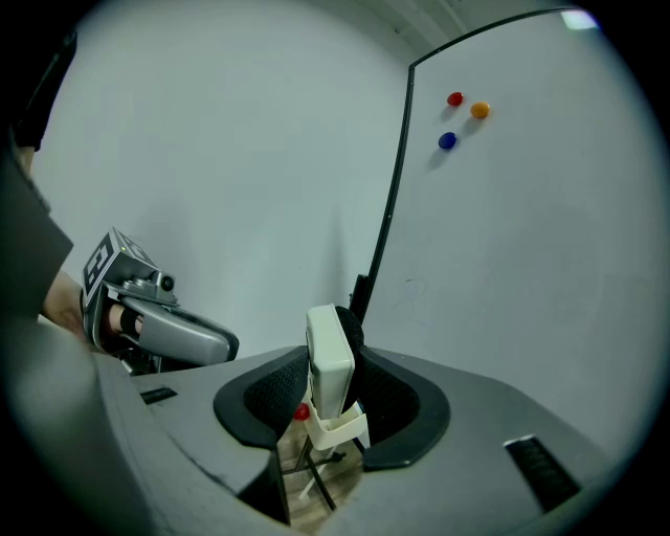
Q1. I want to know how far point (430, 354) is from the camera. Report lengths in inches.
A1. 6.2in

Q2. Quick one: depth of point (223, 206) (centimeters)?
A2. 49.1cm

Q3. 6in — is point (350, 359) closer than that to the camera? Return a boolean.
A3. True

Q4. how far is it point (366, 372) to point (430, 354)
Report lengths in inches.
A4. 5.0in

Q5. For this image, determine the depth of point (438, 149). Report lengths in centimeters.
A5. 18.0cm

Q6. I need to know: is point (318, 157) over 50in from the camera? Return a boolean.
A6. False

